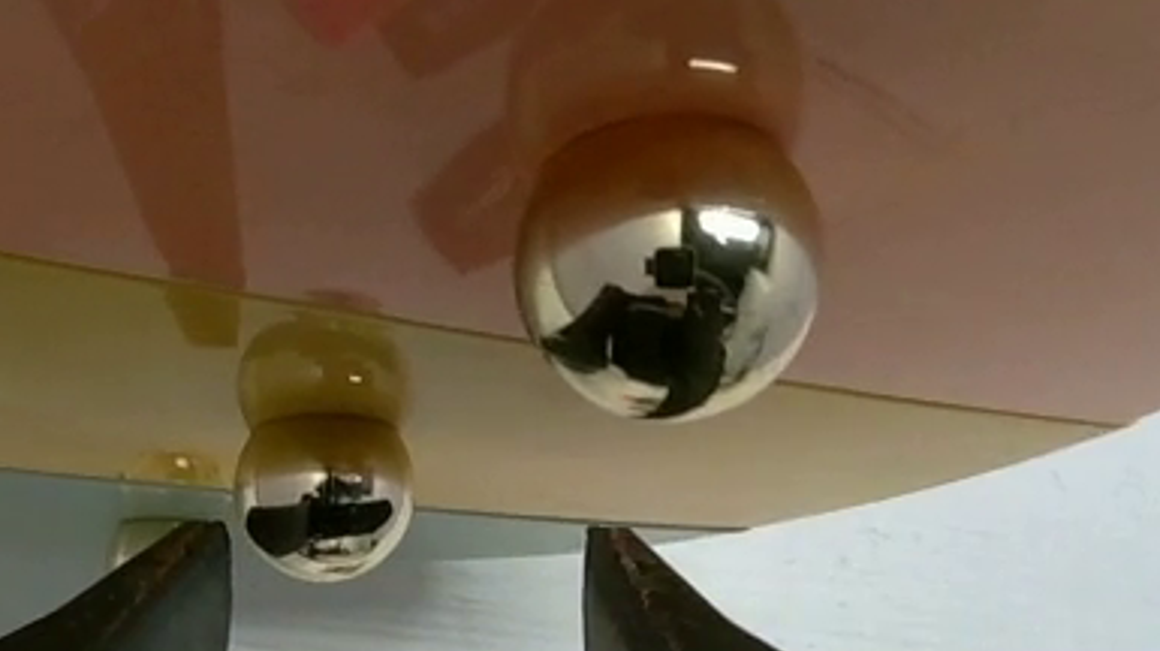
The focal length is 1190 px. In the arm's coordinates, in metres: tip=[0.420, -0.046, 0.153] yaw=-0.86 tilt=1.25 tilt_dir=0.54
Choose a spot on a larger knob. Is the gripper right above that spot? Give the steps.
Larger knob: at (670, 266)
Going straight down, the gripper lands at: (401, 551)
Gap right in the picture ~ -0.017 m, ignoring height (the point only appears right of the landing spot because of the viewpoint)
Gap up in the picture ~ 0.004 m
Picture right, in the arm's axes = (cos(yaw), sin(yaw)) = (cos(-0.86), sin(-0.86)) = (0.652, -0.758)
Picture up, in the arm's axes = (-sin(yaw), cos(yaw)) = (0.758, 0.652)
Move = gap right * picture right + gap up * picture up = -0.017 * (0.652, -0.758) + 0.004 * (0.758, 0.652) = (-0.008, 0.015) m
Goal = tip + move = (0.420, -0.046) + (-0.008, 0.015) = (0.412, -0.031) m
Distance to move = sqrt((-0.008)**2 + 0.015**2) = 0.017 m
Lined up (within 0.02 m)? 0.017 < 0.02, so yes
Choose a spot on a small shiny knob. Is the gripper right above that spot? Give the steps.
Small shiny knob: at (323, 498)
Going straight down, the gripper lands at: (401, 551)
Gap right in the picture ~ -0.014 m
Gap up in the picture ~ 0.003 m
Picture right, in the arm's axes = (cos(yaw), sin(yaw)) = (cos(-0.86), sin(-0.86)) = (0.652, -0.758)
Picture up, in the arm's axes = (-sin(yaw), cos(yaw)) = (0.758, 0.652)
Move = gap right * picture right + gap up * picture up = -0.014 * (0.652, -0.758) + 0.003 * (0.758, 0.652) = (-0.007, 0.013) m
Goal = tip + move = (0.420, -0.046) + (-0.007, 0.013) = (0.413, -0.033) m
Distance to move = sqrt((-0.007)**2 + 0.013**2) = 0.015 m
Lined up (within 0.02 m)? 0.015 < 0.02, so yes
